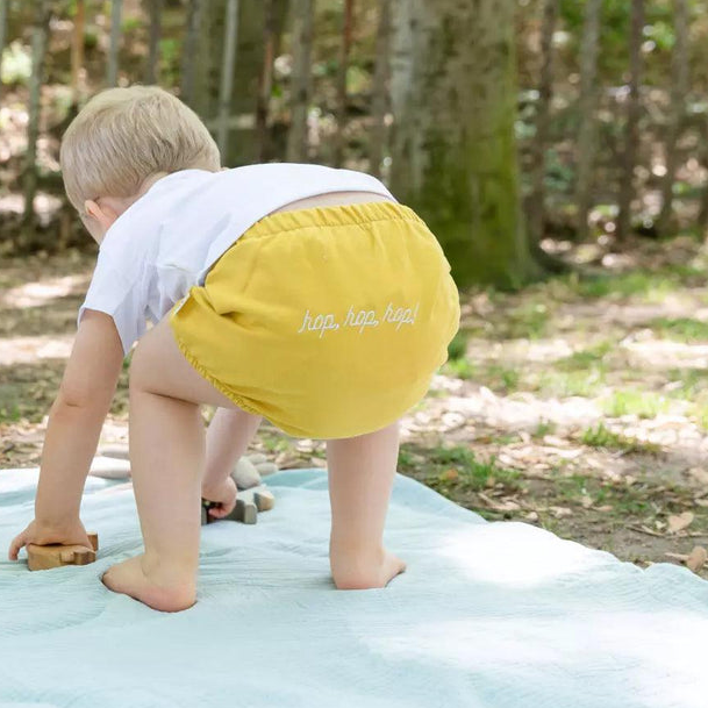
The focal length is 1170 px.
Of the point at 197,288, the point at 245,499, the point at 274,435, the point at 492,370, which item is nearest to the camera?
the point at 197,288

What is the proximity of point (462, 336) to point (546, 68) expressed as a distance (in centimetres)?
304

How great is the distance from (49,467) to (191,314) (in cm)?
47

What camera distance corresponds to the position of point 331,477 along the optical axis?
226cm

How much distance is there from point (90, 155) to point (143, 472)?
24.8 inches

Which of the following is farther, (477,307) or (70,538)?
(477,307)

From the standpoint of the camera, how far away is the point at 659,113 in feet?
32.8

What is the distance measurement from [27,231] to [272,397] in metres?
6.55

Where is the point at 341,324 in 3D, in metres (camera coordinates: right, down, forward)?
(-0.02, -0.05, 2.02)

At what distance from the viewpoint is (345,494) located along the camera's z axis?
2.24m

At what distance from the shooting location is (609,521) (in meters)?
3.10

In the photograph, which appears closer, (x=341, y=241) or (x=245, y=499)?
(x=341, y=241)

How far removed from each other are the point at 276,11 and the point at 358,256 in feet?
20.1

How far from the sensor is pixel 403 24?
22.7ft

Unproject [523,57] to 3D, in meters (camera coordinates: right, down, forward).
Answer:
(1.60, -2.79, 11.04)

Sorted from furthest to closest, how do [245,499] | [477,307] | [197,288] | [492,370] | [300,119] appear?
[300,119], [477,307], [492,370], [245,499], [197,288]

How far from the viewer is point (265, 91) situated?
7872mm

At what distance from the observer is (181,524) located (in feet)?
6.93

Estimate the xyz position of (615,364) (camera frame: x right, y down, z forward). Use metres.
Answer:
(1.12, 0.04, 5.03)

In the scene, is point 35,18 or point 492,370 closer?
point 492,370

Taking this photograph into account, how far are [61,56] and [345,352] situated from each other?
9.27 metres

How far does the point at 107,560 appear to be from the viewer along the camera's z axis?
7.99 feet

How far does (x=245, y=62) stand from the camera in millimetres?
8367
